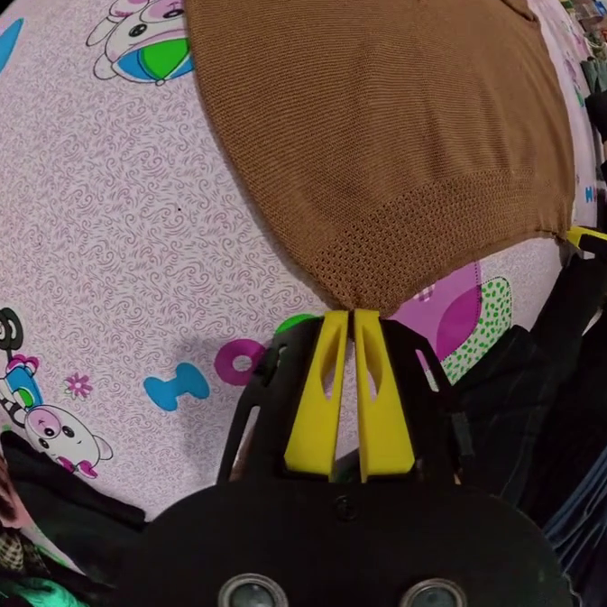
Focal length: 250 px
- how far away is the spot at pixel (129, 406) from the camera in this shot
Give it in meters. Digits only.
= 0.189
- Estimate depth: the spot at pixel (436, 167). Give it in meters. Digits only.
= 0.193
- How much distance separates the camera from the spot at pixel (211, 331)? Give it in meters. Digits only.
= 0.194
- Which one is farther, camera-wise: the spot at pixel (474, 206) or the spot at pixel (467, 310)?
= spot at pixel (467, 310)
